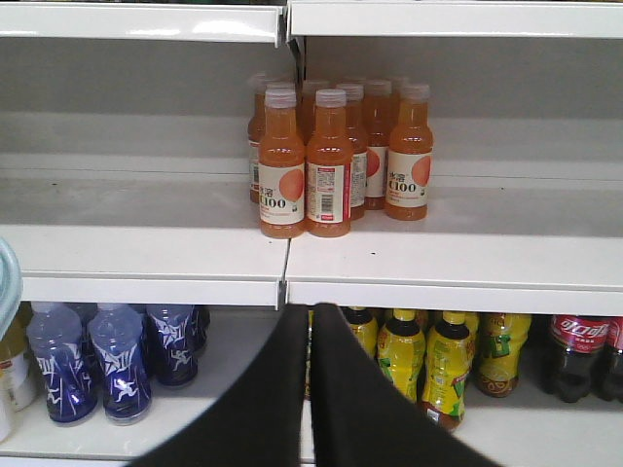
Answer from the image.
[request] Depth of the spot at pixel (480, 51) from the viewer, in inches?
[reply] From the lens, the spot at pixel (480, 51) is about 30.7 inches away.
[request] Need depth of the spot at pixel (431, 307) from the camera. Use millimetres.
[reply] The spot at pixel (431, 307) has a depth from the camera of 563 millimetres.
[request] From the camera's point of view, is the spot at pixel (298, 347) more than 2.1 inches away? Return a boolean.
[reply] True
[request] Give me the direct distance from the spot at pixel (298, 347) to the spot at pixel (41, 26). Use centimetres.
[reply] Straight-line distance, the spot at pixel (298, 347) to the spot at pixel (41, 26): 48.3 centimetres.
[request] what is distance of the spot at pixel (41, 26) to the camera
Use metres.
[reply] From the viewpoint of this photo, the spot at pixel (41, 26) is 0.453 metres away.
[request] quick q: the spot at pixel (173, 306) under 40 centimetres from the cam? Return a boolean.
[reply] False
